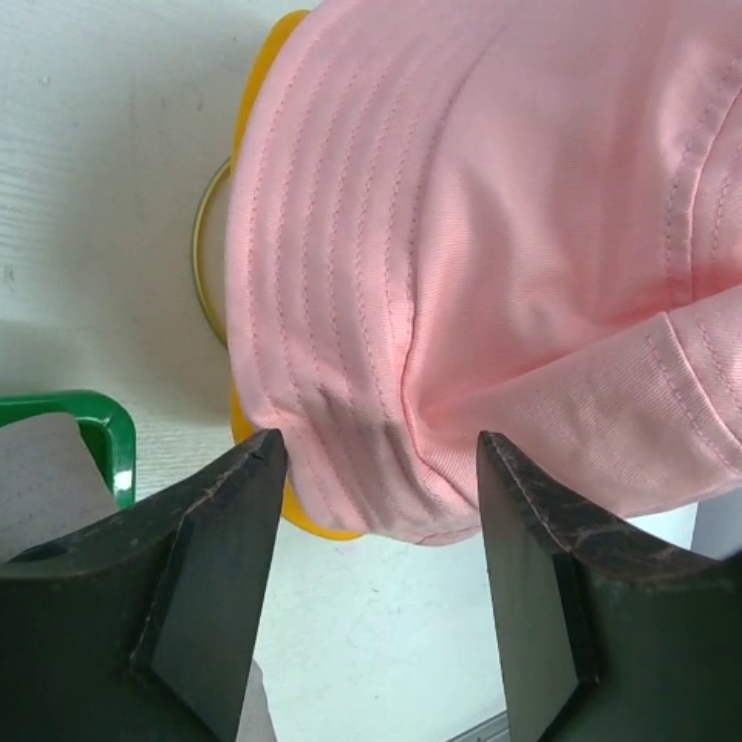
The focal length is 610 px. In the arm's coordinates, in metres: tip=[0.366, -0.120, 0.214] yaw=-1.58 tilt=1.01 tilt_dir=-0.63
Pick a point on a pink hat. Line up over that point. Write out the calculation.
Pink hat: at (682, 258)
Going straight down, the gripper lands at: (304, 424)
Gap right in the picture ≈ 0.069 m
Gap up in the picture ≈ 0.047 m
Picture right, in the arm's axes = (cos(yaw), sin(yaw)) = (cos(-1.58), sin(-1.58)) = (-0.009, -1.000)
Picture up, in the arm's axes = (-sin(yaw), cos(yaw)) = (1.000, -0.009)
Move = gap right × picture right + gap up × picture up = 0.069 × (-0.009, -1.000) + 0.047 × (1.000, -0.009) = (0.046, -0.069) m
Target = tip + move = (0.366, -0.120) + (0.046, -0.069) = (0.412, -0.189) m
Length of the move = √(0.046² + (-0.069)²) = 0.083 m
Already lined up (within 0.02 m)? 0.083 ≥ 0.02, so no
